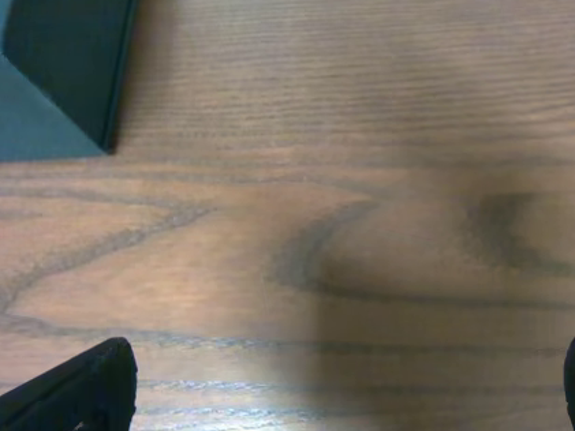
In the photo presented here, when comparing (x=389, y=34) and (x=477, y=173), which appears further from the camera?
(x=389, y=34)

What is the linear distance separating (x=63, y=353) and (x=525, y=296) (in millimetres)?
208

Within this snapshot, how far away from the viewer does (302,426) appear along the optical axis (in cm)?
18.4

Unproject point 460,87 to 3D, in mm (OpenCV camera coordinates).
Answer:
(96, -71, 233)

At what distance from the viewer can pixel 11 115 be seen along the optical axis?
0.678ft

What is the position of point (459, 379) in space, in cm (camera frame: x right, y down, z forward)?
(7.3, 7.0, 18.1)

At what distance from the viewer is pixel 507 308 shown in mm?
189

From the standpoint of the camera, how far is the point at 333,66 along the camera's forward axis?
249mm

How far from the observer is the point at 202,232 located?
22.2cm

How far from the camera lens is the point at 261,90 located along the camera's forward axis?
24.8 centimetres

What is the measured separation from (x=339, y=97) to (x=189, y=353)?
15.0 centimetres

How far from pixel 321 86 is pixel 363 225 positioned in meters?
0.085

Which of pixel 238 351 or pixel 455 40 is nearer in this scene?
pixel 238 351

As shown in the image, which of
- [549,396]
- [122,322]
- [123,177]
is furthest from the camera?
[123,177]

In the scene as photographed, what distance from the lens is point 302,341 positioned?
0.197 m

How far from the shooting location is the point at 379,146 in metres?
0.227

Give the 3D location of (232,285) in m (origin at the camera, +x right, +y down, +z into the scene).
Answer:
(-0.024, 0.032, 0.210)

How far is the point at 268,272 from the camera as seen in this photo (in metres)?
0.210

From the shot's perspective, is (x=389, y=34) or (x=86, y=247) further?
(x=389, y=34)

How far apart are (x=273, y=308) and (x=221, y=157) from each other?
0.275ft

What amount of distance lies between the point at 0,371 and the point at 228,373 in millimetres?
100

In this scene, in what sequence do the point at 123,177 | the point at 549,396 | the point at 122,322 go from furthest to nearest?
1. the point at 123,177
2. the point at 122,322
3. the point at 549,396

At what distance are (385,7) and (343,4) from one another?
0.084 feet
